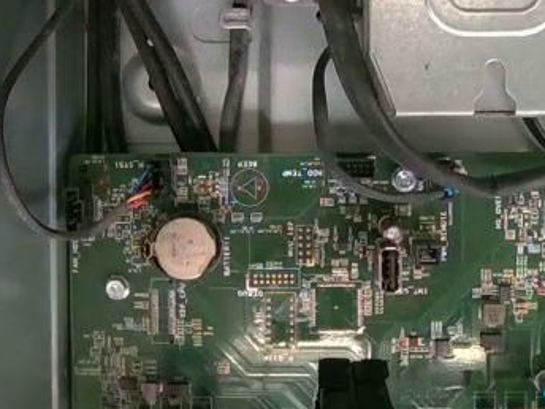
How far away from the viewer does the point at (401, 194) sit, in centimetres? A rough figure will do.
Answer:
20 centimetres
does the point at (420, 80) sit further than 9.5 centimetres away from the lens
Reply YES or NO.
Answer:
YES
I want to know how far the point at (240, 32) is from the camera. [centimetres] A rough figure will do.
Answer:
22 centimetres
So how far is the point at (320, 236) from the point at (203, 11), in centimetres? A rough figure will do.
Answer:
9 centimetres
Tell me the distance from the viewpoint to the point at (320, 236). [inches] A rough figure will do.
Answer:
8 inches
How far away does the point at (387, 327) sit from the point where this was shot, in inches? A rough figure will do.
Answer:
8 inches
